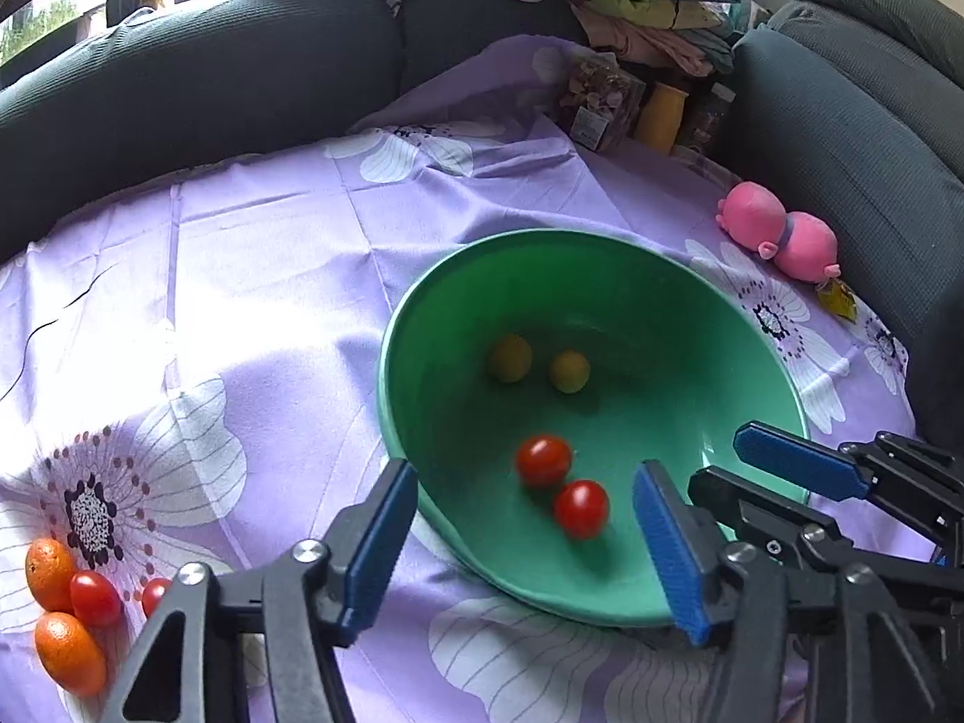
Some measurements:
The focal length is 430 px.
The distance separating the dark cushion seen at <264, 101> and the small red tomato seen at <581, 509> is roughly 516 millimeters.
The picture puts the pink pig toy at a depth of 439 millimeters.
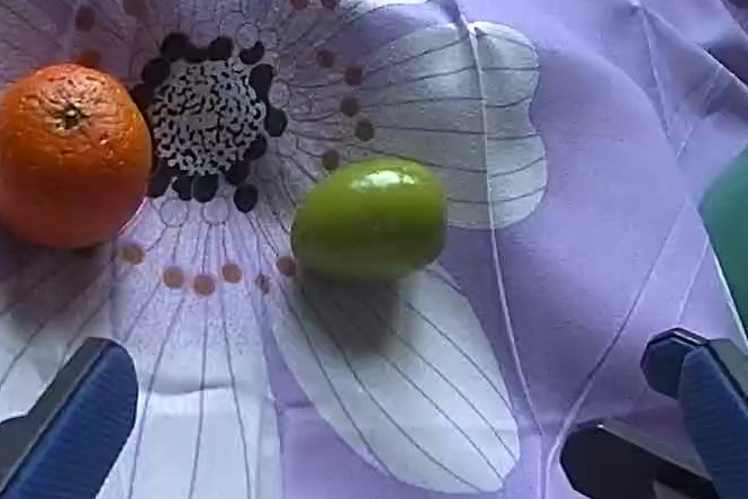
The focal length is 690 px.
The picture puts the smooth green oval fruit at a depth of 173 millimeters.
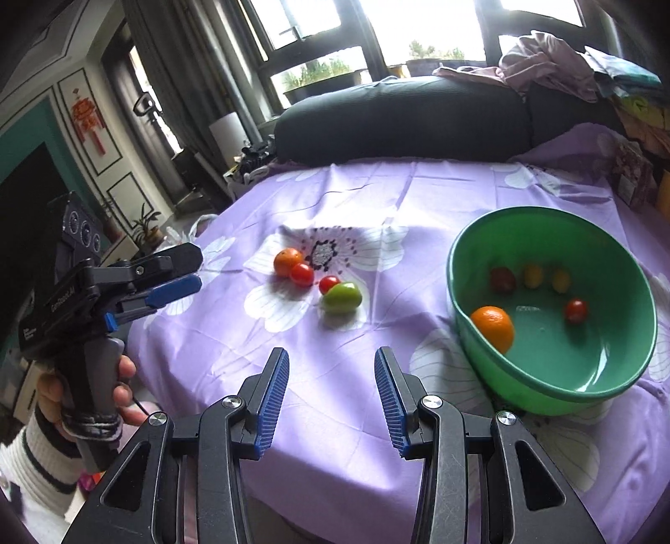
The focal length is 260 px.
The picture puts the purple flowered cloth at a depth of 327 millimeters.
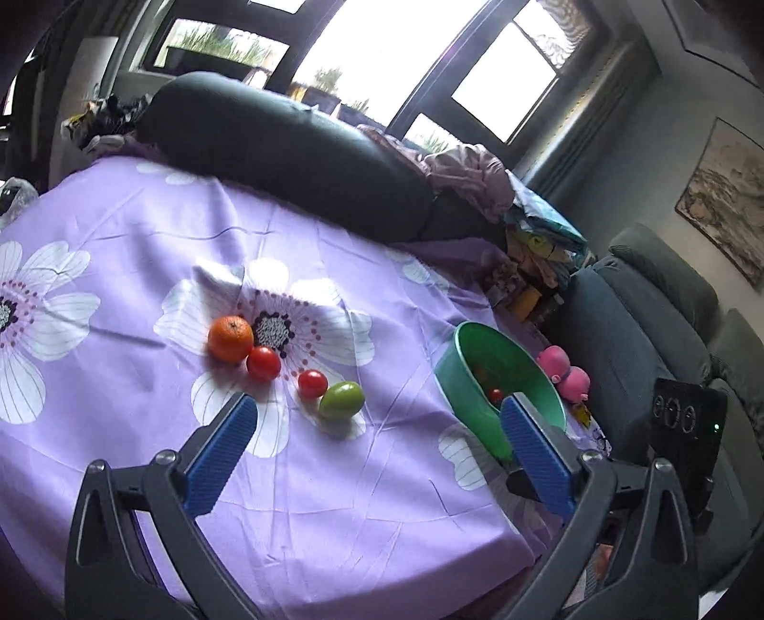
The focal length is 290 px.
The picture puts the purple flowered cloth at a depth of 188 millimeters.
